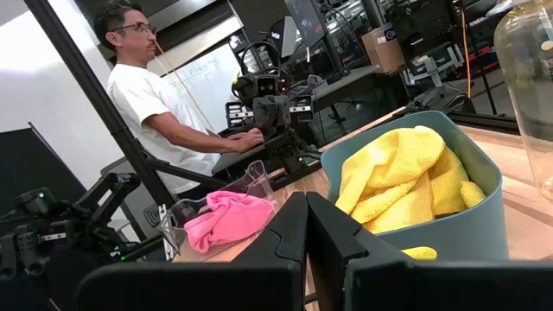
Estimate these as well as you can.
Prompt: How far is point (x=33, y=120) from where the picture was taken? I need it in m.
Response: Approximately 2.736 m.

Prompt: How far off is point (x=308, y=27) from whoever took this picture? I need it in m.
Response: It's about 1.246 m away.

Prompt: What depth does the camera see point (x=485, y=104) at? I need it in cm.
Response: Somewhere near 281.1 cm.

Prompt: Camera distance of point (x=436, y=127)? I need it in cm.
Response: It's 39.2 cm away.

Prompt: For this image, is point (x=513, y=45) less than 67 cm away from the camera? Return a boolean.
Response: true

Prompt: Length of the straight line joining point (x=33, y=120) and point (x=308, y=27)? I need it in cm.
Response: 297.2 cm or so.

